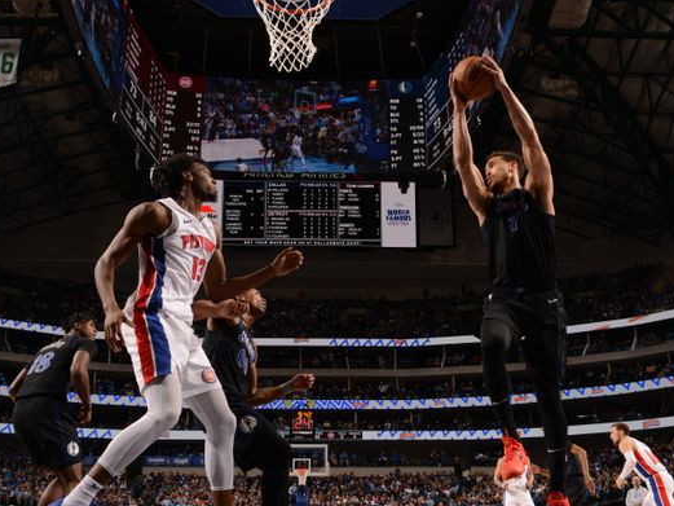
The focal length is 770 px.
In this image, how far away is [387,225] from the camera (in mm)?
21977

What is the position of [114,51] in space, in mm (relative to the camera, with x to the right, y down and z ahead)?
(-5365, -4861, 18801)

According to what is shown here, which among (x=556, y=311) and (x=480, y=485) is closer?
(x=556, y=311)

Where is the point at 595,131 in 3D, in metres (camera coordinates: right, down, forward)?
(9.15, -4.30, 27.50)

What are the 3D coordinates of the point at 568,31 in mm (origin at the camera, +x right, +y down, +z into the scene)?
(5763, -5499, 19401)

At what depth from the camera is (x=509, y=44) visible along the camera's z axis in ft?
55.4

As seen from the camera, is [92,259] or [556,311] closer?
[556,311]

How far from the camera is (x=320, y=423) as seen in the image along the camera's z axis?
3467 cm

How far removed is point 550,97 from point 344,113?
233 inches

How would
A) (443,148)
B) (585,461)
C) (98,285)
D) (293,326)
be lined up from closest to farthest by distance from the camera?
(98,285) → (585,461) → (443,148) → (293,326)

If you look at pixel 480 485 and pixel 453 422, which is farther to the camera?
pixel 453 422

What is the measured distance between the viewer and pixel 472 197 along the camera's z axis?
4544 mm

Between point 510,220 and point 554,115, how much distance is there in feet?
77.8

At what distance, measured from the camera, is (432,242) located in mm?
23074

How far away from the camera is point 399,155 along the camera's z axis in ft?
71.1

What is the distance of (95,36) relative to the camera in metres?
17.4

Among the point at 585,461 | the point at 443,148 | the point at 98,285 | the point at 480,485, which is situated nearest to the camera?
the point at 98,285

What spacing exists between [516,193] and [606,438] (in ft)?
100

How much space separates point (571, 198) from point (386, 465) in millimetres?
13920

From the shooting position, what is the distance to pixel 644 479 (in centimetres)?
933

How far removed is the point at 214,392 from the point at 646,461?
6.63m

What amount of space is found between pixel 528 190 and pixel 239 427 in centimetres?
230

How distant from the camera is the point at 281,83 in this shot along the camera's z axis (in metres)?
23.0
